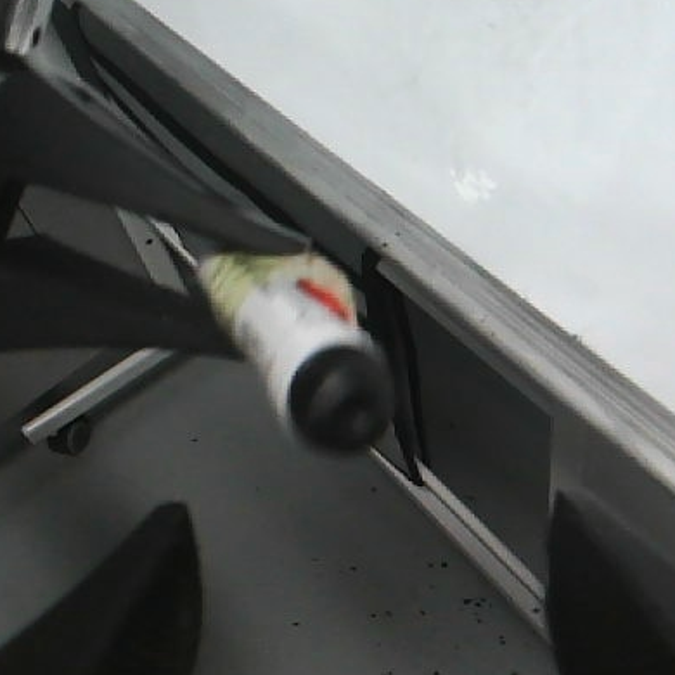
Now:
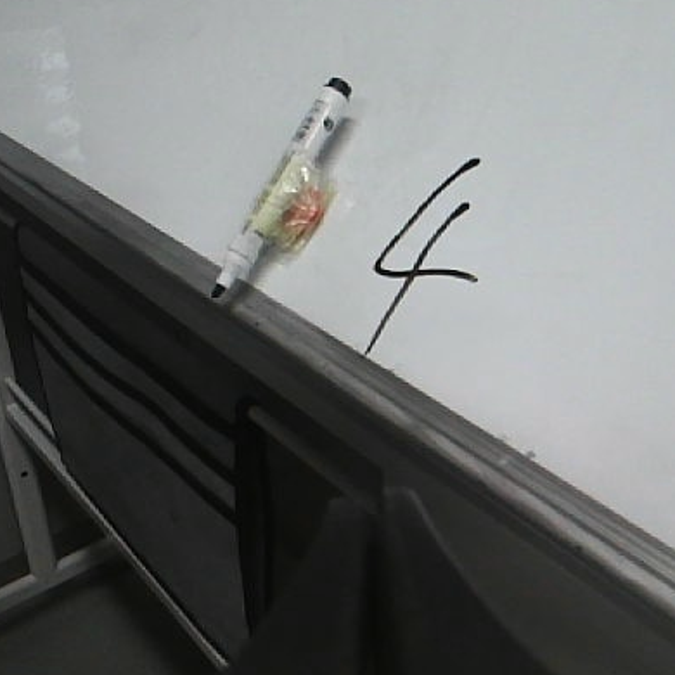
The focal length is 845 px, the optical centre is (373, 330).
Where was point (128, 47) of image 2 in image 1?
out of view
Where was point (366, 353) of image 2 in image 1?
[539, 306]
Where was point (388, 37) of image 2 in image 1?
out of view
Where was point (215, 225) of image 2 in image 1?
[310, 81]
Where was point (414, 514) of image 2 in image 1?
on the gripper
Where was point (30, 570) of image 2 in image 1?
hidden
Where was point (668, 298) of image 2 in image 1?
out of view
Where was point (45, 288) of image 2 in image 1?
[122, 89]
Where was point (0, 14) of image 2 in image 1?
out of view
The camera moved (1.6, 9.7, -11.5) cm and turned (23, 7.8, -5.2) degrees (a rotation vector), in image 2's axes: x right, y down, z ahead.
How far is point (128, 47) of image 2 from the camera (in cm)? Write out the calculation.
In image 1: out of view, so can't triangulate
Depth by eye ≈ 61.1 cm
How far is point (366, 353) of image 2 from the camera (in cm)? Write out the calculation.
In image 1: (539, 306)
Lens distortion: small
With the camera's turn undone = (539, 306) rotated by (-23, -7.8, 5.2) degrees = (414, 669)
Parallax in y = 669 - 353 = 316 px
Pixels from centre = 669 - 330 = 339 px
Depth = (focal length * move down - pixels from centre * move ahead) / parallax = (845 * 9.7 - 339 * (-11.5)) / 316 = (8196.5 - (-3898.5)) / 316 = 12095 / 316 = 38.3 cm
